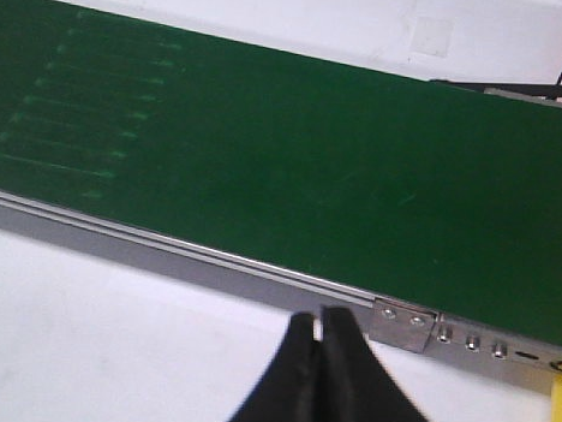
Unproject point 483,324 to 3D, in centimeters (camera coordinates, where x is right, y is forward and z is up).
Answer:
(10.3, 29.9, -5.8)

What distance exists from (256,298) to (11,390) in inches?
6.14

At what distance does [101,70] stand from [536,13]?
0.353 m

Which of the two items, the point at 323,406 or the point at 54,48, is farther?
the point at 54,48

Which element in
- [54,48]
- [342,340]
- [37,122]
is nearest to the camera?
[342,340]

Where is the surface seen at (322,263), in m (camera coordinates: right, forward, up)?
(0.023, 0.321, -0.029)

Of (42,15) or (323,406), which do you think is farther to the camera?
(42,15)

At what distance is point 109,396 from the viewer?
368 millimetres

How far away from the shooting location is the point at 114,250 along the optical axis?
1.353 ft

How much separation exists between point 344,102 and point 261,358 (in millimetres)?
168

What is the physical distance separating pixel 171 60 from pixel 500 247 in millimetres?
239

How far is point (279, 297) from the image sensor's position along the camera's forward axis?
38.9cm

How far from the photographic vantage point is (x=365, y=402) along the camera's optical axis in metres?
0.080

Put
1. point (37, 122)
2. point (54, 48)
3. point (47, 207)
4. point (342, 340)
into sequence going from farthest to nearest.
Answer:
point (54, 48), point (37, 122), point (47, 207), point (342, 340)

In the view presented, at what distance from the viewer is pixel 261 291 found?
392 mm

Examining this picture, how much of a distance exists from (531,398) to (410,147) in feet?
0.542

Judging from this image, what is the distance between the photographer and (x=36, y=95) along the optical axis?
15.30 inches

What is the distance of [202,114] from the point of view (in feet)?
1.224

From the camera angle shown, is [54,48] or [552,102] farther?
[54,48]

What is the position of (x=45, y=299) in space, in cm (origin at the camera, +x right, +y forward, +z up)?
(-15.3, 40.1, -5.8)

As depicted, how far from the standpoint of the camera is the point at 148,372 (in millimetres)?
373

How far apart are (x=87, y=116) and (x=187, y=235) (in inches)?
4.30

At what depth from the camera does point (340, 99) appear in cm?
37.1
